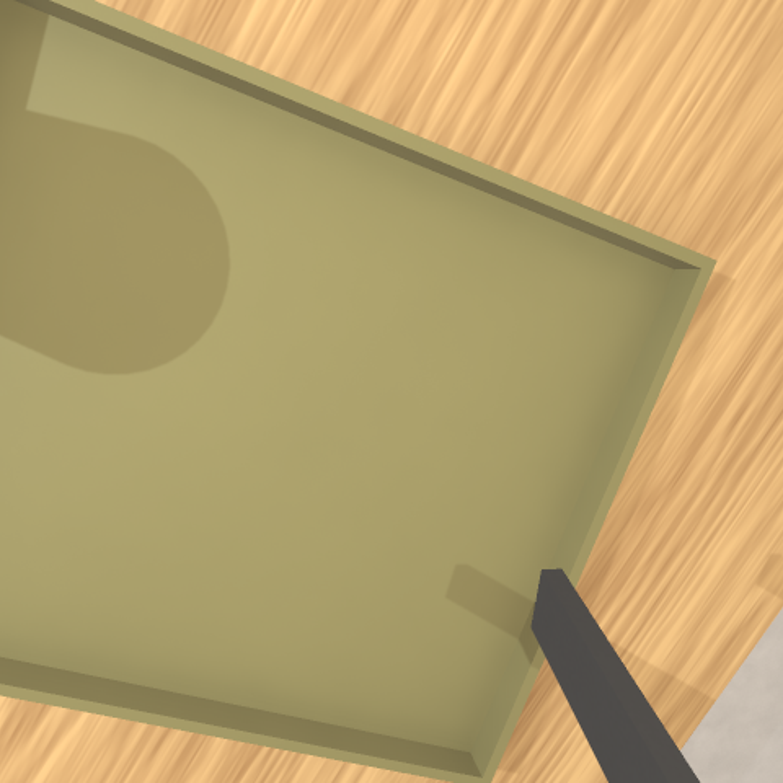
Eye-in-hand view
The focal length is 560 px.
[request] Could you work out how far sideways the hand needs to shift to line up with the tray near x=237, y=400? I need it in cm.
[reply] left by 1.6cm
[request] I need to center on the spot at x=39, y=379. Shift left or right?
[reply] left
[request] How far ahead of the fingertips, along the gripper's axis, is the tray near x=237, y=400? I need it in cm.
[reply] approximately 11.4cm
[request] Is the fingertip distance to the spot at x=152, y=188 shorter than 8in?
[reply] yes
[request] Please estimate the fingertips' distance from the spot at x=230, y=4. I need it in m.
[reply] approximately 0.197m
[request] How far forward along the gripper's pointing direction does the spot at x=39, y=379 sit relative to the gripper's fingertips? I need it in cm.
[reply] approximately 11.0cm
